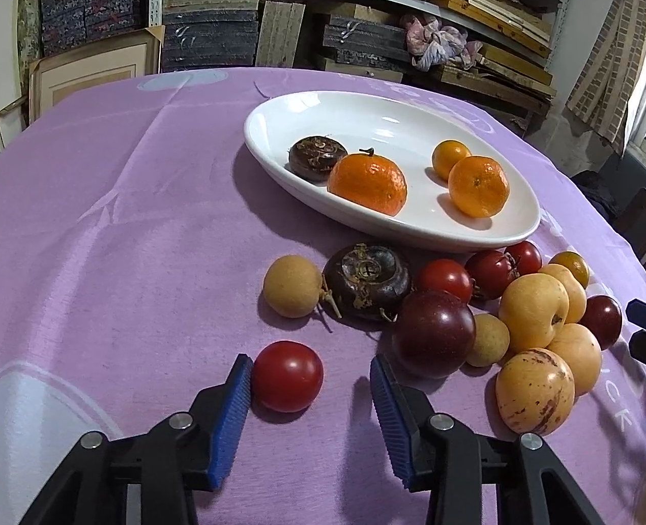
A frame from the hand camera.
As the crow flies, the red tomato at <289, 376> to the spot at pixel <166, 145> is 254 mm.
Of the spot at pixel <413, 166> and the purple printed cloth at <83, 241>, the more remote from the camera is the spot at pixel <413, 166>.
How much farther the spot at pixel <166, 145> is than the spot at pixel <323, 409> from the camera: 136 mm.
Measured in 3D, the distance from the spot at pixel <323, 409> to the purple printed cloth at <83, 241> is 178 mm.
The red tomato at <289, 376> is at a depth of 105 mm.
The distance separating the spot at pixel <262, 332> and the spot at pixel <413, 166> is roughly 212 mm.
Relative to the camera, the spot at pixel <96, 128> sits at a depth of 281 mm.
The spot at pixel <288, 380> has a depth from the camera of 104 mm.
